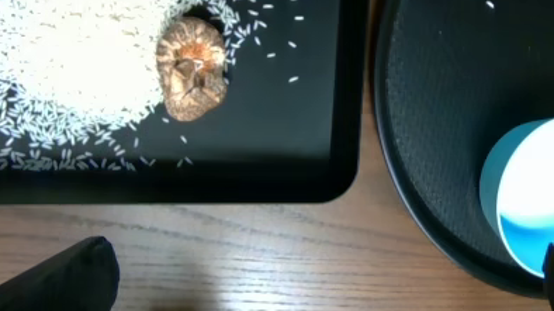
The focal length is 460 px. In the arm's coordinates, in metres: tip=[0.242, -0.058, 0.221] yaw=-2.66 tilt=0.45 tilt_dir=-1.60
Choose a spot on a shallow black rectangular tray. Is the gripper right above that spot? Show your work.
Shallow black rectangular tray: pixel (274, 145)
Spot straight below the gripper: (254, 123)
Offset right in the image: about 0.013 m
Offset up in the image: about -0.016 m
Image right, in the arm's axes = (cos(yaw), sin(yaw)) = (cos(-2.66), sin(-2.66)) = (-0.886, -0.463)
Image up, in the arm's axes = (-sin(yaw), cos(yaw)) = (0.463, -0.886)
Move = offset right * image right + offset up * image up = 0.013 * (-0.886, -0.463) + (-0.016) * (0.463, -0.886) = (-0.019, 0.008) m
Goal = tip + move = (0.242, -0.058) + (-0.019, 0.008) = (0.223, -0.050) m
Distance to move = sqrt((-0.019)^2 + 0.008^2) = 0.021 m
Lined up (within 0.02 m)? 0.021 >= 0.02, so no
